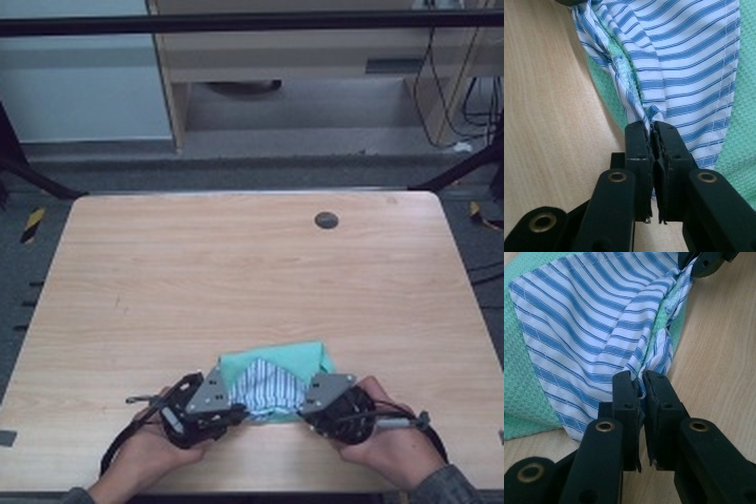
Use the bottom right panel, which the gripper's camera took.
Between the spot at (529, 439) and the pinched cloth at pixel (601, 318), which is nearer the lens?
the spot at (529, 439)
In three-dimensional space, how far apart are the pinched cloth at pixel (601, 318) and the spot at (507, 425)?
0.079 m
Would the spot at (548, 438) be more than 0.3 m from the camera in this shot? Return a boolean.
false
